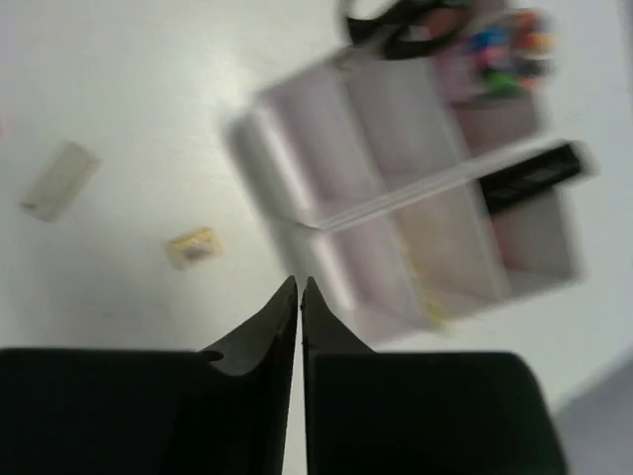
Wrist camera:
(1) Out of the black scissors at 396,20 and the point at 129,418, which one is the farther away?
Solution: black scissors at 396,20
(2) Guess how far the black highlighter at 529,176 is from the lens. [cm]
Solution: 23.8
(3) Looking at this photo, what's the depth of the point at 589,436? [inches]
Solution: 18.5
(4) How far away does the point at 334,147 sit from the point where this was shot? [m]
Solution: 0.278
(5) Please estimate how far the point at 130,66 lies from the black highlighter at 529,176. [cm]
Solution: 28.0
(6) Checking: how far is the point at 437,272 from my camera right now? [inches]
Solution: 12.9
